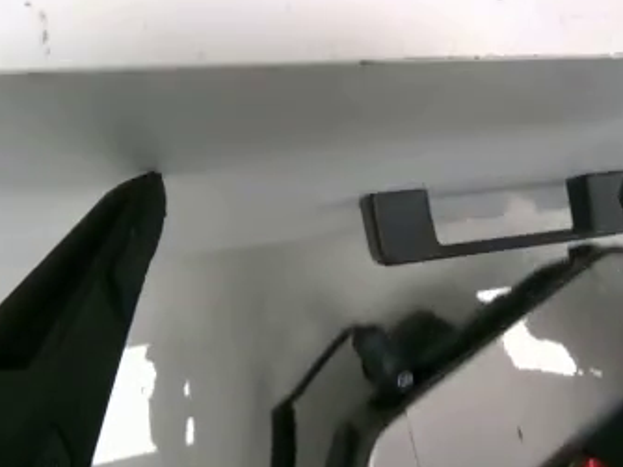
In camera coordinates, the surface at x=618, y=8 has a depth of 103 mm.
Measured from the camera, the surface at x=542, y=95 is 116 mm away.
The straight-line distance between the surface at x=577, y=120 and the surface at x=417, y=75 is 55 mm.
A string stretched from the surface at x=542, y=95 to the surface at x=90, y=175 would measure 95 mm.
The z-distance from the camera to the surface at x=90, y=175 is 132 mm.
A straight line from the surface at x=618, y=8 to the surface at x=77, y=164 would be 107 mm long.
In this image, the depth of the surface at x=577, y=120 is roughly 134 mm.
